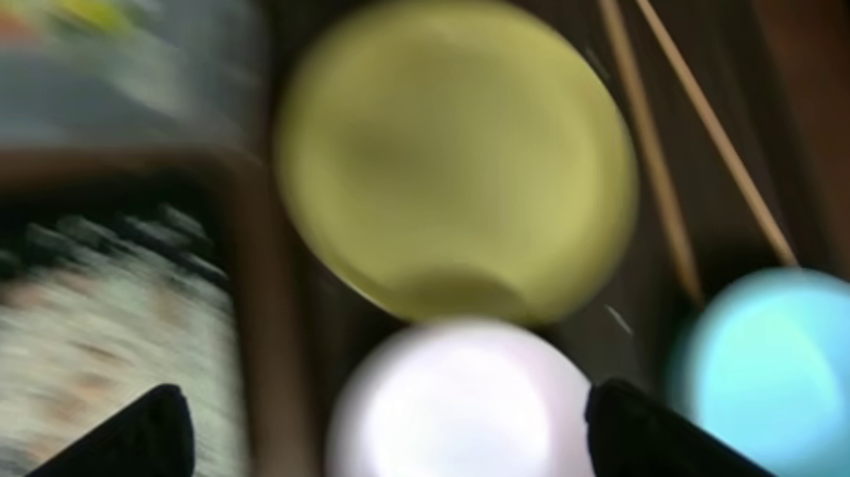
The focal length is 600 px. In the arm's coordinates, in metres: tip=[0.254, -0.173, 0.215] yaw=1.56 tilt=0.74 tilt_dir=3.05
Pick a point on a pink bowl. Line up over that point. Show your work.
Pink bowl: at (463, 433)
Going straight down, the gripper lands at: (347, 387)
Offset right in the picture ≈ 0.057 m
Offset up in the picture ≈ -0.021 m
Picture right, in the arm's axes = (cos(yaw), sin(yaw)) = (cos(1.56), sin(1.56)) = (0.011, 1.000)
Picture up, in the arm's axes = (-sin(yaw), cos(yaw)) = (-1.000, 0.011)
Move = offset right * picture right + offset up * picture up = 0.057 * (0.011, 1.000) + (-0.021) * (-1.000, 0.011) = (0.022, 0.057) m
New position = tip + move = (0.254, -0.173) + (0.022, 0.057) = (0.276, -0.116) m
Distance to move = sqrt(0.022^2 + 0.057^2) = 0.061 m
Lined up before moving (within 0.02 m)? 0.061 >= 0.02, so no
